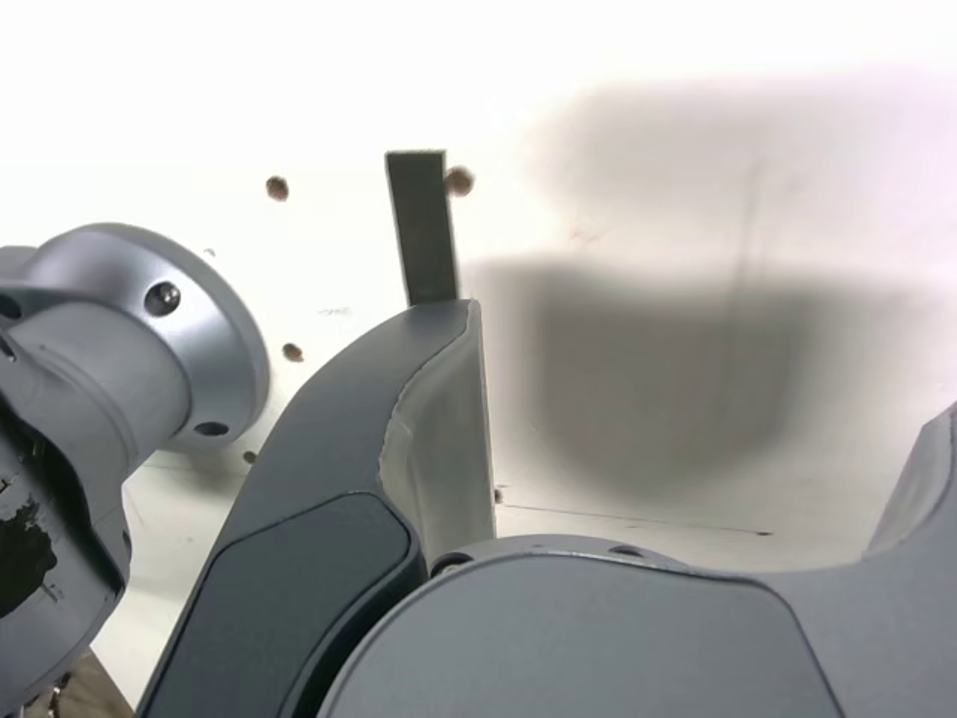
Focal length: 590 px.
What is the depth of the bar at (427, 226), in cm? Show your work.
Actual size ≈ 1.9 cm
Edges: (396, 229), (450, 224)
Size in the image = √((450 − 396)² + (229 − 224)²) = 54 px
Depth = focal length × actual size / size in the image = 590 × 1.9 / 54 = 20.8 cm
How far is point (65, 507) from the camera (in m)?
0.179
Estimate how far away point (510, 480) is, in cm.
24.6
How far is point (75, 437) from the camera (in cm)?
17.8
